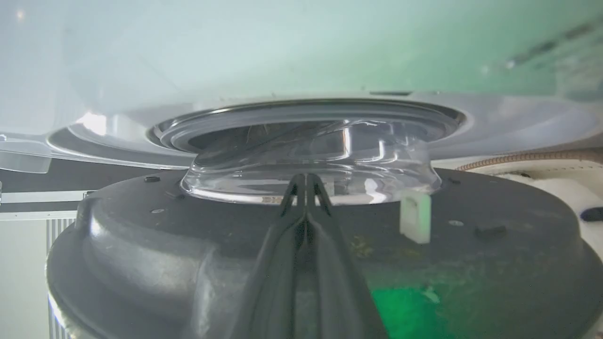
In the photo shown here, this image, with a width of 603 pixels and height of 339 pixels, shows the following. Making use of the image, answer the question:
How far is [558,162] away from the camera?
320 mm
